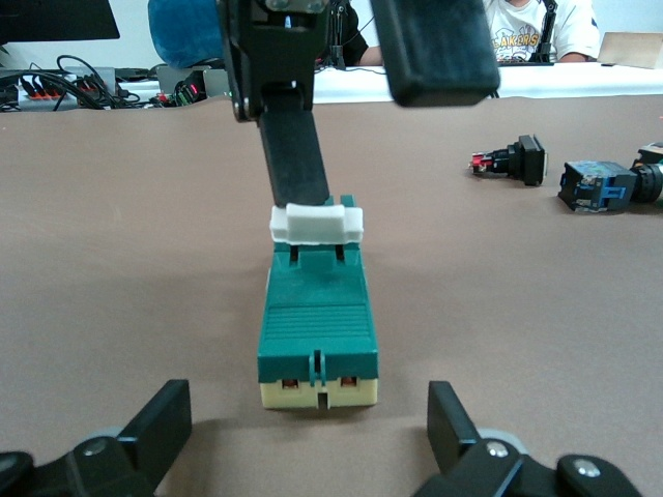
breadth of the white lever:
0.7 inches
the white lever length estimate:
1.7 inches
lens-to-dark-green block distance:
6.1 inches
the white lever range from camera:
7.3 inches
